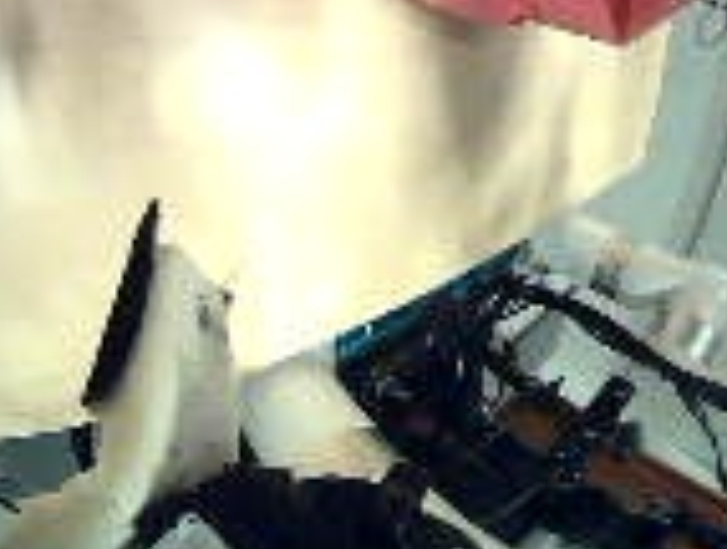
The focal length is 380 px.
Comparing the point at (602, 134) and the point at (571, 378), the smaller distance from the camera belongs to the point at (602, 134).
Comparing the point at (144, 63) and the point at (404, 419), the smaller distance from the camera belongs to the point at (144, 63).
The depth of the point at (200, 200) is 20.8 cm.
